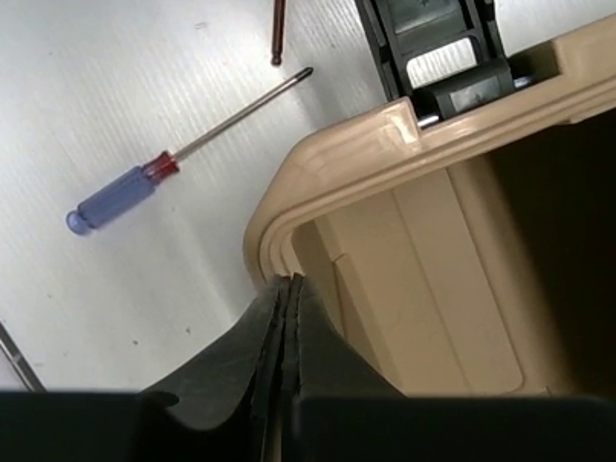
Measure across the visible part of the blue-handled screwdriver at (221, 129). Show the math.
Actual span ~ 17.4 cm
Edge pixels: (69, 229), (312, 70)
Span in the image = sqrt((312 - 69)**2 + (229 - 70)**2) = 290 px
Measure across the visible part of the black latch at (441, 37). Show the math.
Actual span ~ 4.9 cm
Edge pixels: (373, 55), (496, 23)
Span in the image = sqrt((496 - 373)**2 + (55 - 23)**2) = 127 px
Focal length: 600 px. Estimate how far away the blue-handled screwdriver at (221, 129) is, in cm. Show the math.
Distance from the camera = focal length * actual span / span in the image = 600 * 17.4 / 290 = 36.0 cm
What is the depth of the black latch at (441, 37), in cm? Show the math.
Distance from the camera = focal length * actual span / span in the image = 600 * 4.9 / 127 = 23.1 cm
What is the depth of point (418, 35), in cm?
23.0
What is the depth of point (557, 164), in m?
0.367
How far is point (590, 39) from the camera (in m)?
0.194
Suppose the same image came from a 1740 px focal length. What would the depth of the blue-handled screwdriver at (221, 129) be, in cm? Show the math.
Distance from the camera = focal length * actual span / span in the image = 1740 * 17.4 / 290 = 104.4 cm
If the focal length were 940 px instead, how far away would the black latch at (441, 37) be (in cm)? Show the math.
Distance from the camera = focal length * actual span / span in the image = 940 * 4.9 / 127 = 36.3 cm
